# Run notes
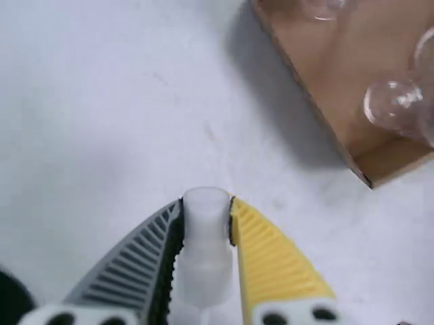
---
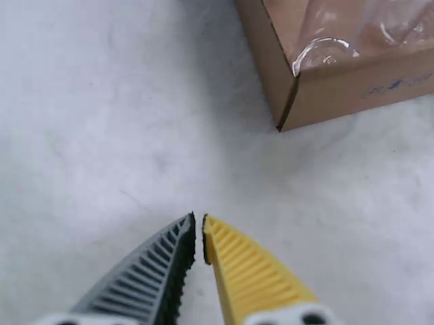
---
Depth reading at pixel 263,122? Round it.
0.18m.
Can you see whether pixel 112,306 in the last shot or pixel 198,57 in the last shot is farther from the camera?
Pixel 198,57 in the last shot.
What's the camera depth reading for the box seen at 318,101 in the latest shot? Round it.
0.16m.
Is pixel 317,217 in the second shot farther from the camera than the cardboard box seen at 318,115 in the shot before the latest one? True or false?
False.
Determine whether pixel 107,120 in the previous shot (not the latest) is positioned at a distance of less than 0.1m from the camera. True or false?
False.
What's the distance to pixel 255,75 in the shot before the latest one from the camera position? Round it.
0.23m.
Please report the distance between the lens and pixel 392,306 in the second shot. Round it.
0.15m.
